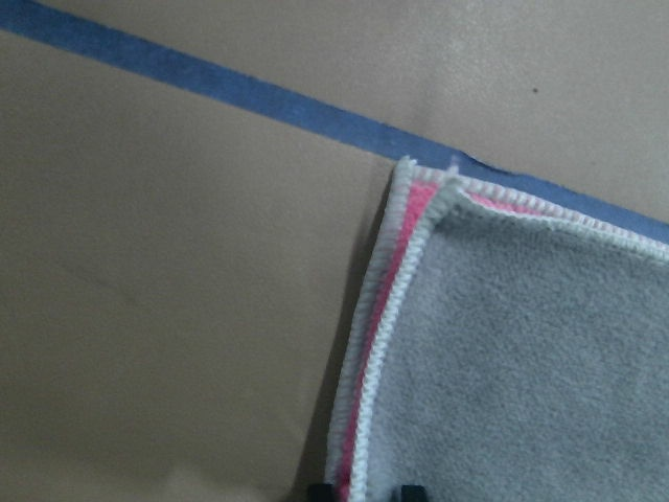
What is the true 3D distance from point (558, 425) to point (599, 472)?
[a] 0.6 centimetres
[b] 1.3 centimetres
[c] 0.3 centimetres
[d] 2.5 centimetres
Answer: [d]
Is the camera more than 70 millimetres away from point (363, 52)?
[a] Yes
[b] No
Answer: [a]
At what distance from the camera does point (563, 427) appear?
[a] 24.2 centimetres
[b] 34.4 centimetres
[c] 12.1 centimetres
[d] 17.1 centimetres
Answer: [d]
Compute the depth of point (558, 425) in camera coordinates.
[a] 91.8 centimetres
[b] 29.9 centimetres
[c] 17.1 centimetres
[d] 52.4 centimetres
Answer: [c]
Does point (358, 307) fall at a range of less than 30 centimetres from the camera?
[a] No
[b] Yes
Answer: [b]
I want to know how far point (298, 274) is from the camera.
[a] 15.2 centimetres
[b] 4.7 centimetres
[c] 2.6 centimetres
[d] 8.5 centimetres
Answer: [a]
